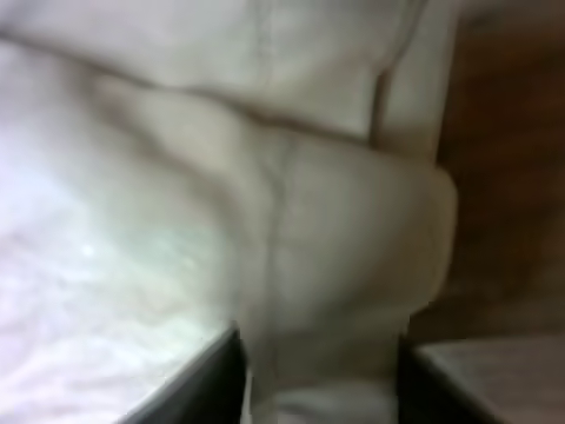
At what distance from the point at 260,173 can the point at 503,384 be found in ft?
0.275

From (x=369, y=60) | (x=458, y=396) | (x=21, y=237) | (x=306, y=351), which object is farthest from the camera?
(x=21, y=237)

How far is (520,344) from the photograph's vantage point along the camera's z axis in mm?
90

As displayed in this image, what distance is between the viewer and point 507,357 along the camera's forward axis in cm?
9.3

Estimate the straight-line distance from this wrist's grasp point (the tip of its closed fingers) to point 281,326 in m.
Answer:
0.012

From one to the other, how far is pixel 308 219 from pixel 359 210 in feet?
0.042

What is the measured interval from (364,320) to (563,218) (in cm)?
5.2

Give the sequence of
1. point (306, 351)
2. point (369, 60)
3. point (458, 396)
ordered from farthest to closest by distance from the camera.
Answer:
point (306, 351)
point (369, 60)
point (458, 396)

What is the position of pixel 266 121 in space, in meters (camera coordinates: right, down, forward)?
(-0.004, -0.021, 0.091)

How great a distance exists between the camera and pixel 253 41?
8.5 centimetres

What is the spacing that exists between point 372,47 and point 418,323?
0.068 m

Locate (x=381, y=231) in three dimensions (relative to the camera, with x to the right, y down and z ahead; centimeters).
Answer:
(2.4, 0.5, 9.0)

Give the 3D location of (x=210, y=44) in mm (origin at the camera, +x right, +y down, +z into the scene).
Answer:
(-16, -39, 89)

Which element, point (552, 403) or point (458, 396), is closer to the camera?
point (458, 396)

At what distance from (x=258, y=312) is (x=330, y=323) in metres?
0.020

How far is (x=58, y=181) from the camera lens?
0.114 metres

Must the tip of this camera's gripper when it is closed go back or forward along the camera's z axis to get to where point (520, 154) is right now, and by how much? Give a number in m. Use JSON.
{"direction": "back", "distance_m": 0.019}

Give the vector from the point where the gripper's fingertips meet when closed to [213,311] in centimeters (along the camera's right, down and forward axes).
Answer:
(-2.7, -0.6, 1.8)

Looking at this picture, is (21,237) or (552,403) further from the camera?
(21,237)

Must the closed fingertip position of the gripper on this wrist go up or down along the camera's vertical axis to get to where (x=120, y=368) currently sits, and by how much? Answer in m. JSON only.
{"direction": "down", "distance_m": 0.019}

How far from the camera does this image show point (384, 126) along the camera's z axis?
84 millimetres

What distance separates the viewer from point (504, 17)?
0.227 ft

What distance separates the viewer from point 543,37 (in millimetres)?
68

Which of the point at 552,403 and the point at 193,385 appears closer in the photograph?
the point at 193,385

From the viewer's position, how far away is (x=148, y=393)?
0.443ft

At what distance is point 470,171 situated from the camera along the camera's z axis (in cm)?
8.0
